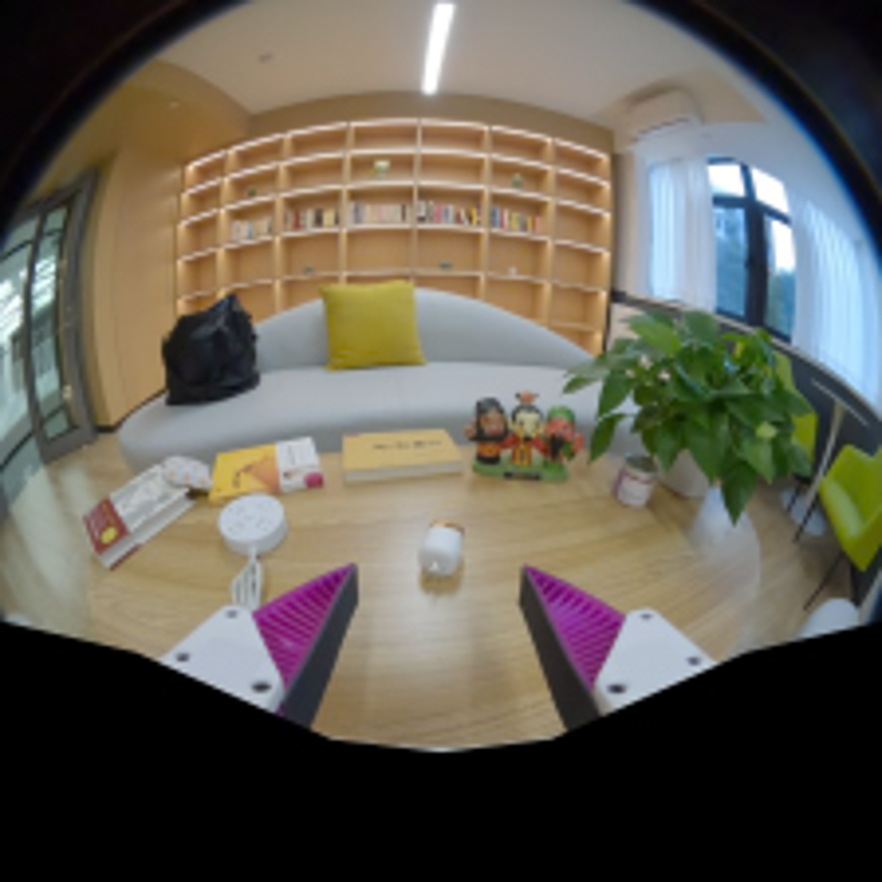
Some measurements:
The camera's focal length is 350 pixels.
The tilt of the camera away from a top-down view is 62 degrees.
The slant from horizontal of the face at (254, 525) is 2 degrees.
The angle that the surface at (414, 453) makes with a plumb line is 89 degrees.
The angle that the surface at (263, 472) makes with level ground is 1 degree.
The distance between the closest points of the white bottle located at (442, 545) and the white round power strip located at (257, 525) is 17.7 centimeters.
